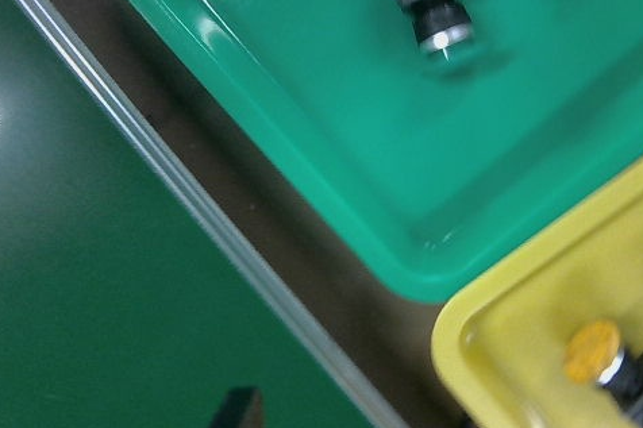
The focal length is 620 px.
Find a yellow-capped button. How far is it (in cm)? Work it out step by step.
Location: (595, 347)
Edge pixels: (566, 375), (616, 326)
Size in pixels = √((616 − 566)² + (375 − 326)²) = 70 px
Actual size ≈ 3.9 cm
Distance from the camera = focal length × actual size / size in pixels = 620 × 3.9 / 70 = 34.5 cm
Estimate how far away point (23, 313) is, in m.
0.30
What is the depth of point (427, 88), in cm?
35.1
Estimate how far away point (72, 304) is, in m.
0.30
